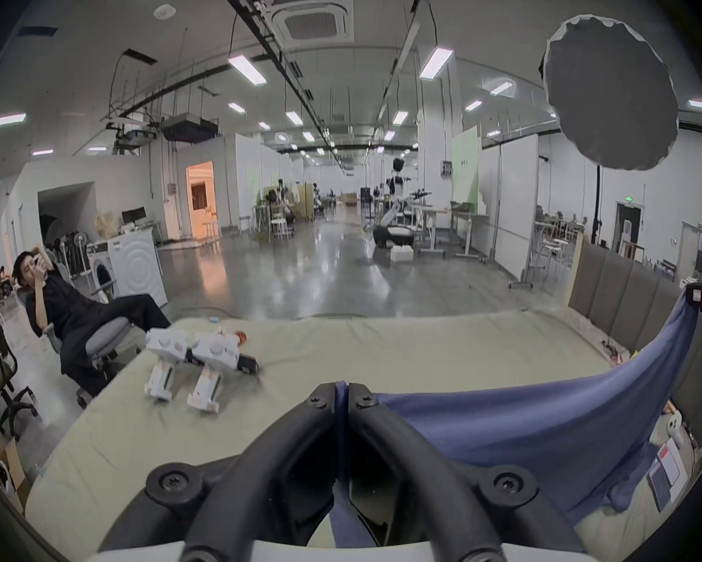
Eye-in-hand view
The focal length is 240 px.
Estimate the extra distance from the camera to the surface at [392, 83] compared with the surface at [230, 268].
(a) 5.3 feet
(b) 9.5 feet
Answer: (a) 5.3 feet
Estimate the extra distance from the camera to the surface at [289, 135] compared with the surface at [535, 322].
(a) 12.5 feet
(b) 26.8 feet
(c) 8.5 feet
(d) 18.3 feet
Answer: (d) 18.3 feet
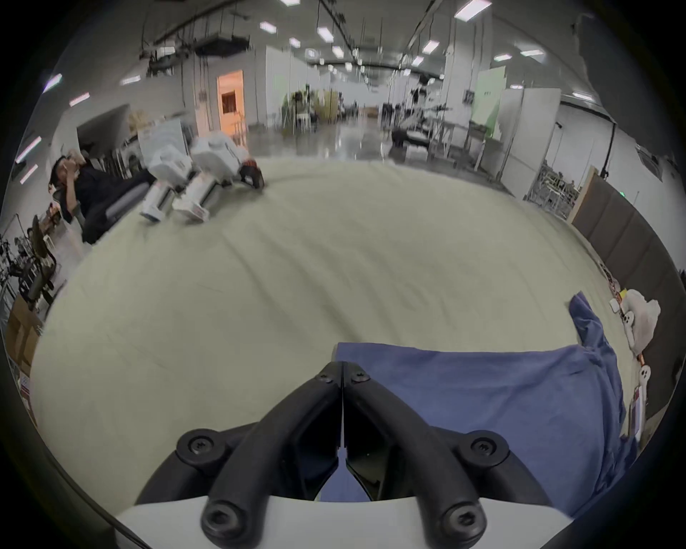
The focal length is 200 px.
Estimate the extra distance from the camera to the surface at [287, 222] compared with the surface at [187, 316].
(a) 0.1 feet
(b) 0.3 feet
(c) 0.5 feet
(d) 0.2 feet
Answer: (c) 0.5 feet
